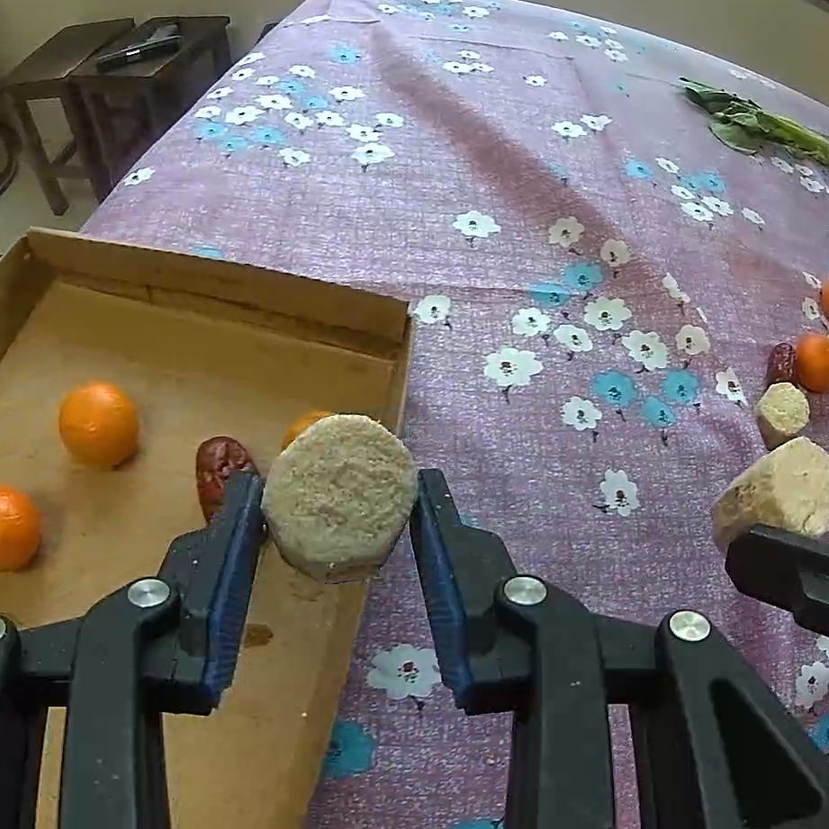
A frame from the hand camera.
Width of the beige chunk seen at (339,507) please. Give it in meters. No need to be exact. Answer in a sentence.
The width of the beige chunk seen at (339,507) is 0.03 m.
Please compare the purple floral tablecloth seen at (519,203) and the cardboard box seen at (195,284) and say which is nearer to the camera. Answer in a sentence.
For the purple floral tablecloth seen at (519,203) versus the cardboard box seen at (195,284), closer to the camera is the cardboard box.
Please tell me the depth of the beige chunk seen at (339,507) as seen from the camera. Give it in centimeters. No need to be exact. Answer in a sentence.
The beige chunk seen at (339,507) appears at a camera distance of 10 cm.
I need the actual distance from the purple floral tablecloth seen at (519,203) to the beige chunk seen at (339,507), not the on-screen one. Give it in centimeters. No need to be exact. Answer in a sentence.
The segment joining the purple floral tablecloth seen at (519,203) and the beige chunk seen at (339,507) has a length of 27 cm.
